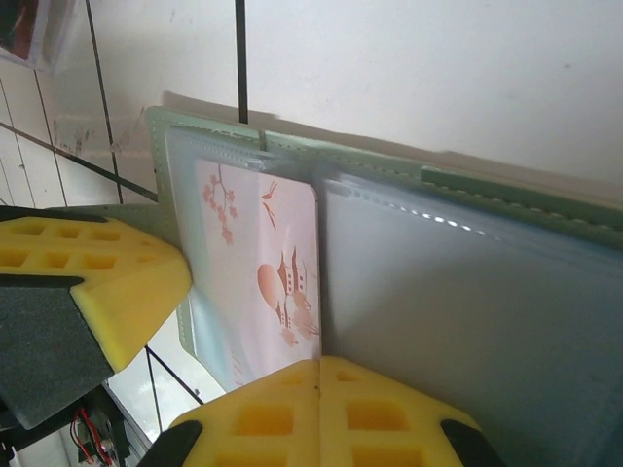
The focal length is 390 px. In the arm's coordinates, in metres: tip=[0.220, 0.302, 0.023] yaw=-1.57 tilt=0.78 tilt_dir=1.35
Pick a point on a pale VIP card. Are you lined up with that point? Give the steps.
Pale VIP card: at (260, 218)
Where the gripper would land if it went straight down: (352, 356)
Offset right in the image ~ -0.022 m
Offset up in the image ~ 0.036 m
Image right, in the arm's axes = (cos(yaw), sin(yaw)) = (cos(-1.57), sin(-1.57)) = (0.001, -1.000)
Image up, in the arm's axes = (-sin(yaw), cos(yaw)) = (1.000, 0.001)
Move = offset right * image right + offset up * image up = -0.022 * (0.001, -1.000) + 0.036 * (1.000, 0.001) = (0.036, 0.022) m
Goal = tip + move = (0.220, 0.302) + (0.036, 0.022) = (0.256, 0.324) m
Distance to move = sqrt(0.036**2 + 0.022**2) = 0.042 m
Lined up (within 0.02 m)? 0.042 >= 0.02, so no
